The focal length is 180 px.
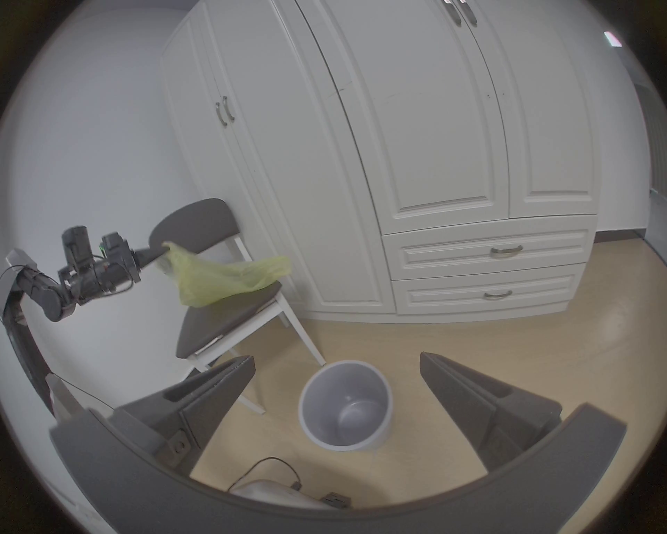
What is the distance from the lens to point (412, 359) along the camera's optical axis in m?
0.611

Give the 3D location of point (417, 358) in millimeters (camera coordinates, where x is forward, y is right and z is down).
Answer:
(606, 324, 349)

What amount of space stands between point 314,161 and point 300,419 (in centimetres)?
69.3

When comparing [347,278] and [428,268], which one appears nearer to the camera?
[428,268]

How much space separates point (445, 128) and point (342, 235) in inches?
17.40

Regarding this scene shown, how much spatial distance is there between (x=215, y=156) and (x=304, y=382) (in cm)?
101.3

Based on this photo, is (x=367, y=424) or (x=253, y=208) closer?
(x=367, y=424)

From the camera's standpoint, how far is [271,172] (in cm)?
56.0

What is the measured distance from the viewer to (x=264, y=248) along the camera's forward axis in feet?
2.590

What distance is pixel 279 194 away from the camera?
603mm

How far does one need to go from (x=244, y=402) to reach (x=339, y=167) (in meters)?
0.856

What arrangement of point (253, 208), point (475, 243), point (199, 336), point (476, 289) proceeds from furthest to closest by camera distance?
point (253, 208), point (476, 289), point (475, 243), point (199, 336)

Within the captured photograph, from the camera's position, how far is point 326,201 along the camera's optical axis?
562 mm

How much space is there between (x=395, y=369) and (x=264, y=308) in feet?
1.712

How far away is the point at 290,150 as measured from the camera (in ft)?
1.628

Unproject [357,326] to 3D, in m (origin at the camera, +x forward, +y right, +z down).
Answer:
(0.850, 0.121, 0.289)

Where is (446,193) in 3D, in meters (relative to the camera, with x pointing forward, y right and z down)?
(0.419, 0.310, -0.203)

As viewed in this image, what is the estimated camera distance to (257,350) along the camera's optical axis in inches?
35.87

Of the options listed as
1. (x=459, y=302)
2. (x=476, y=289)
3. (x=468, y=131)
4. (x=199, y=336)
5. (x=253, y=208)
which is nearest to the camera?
(x=468, y=131)

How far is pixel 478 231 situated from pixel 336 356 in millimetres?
712

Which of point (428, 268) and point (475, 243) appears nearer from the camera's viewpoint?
point (475, 243)

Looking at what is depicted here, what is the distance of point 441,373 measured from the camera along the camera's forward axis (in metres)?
0.068

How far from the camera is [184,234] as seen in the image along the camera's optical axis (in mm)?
604
